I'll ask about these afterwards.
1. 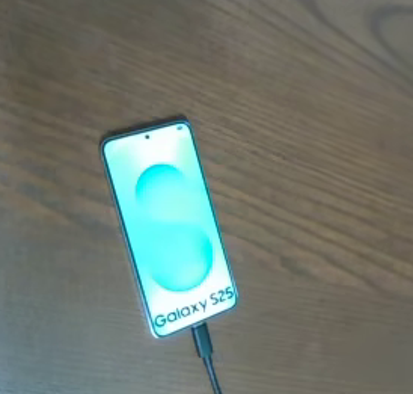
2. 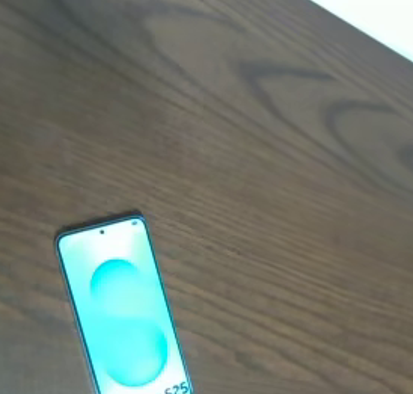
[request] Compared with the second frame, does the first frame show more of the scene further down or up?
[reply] down
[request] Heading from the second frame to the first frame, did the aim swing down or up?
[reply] down
